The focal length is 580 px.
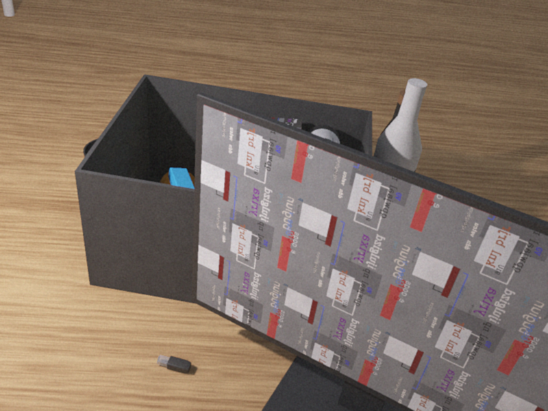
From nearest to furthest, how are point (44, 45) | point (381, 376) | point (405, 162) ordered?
point (381, 376), point (405, 162), point (44, 45)

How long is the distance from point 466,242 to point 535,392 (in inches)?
7.36

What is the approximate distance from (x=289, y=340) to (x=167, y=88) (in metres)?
0.506

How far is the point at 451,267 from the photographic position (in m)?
0.557

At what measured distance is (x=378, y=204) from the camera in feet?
1.838

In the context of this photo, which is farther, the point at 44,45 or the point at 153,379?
the point at 44,45

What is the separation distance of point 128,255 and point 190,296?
116 mm

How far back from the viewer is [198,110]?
61.1cm

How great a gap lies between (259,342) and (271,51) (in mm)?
1033

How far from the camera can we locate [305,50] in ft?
5.552

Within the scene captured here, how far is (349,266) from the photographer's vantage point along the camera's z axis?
621 mm

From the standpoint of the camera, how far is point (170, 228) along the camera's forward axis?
31.75 inches

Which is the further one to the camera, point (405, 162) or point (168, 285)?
point (405, 162)

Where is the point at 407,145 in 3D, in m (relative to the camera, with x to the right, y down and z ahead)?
(0.219, -0.098, 0.941)

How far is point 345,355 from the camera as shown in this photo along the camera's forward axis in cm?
70.1

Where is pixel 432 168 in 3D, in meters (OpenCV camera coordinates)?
(0.350, -0.081, 1.270)

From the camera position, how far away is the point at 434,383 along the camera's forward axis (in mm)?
651
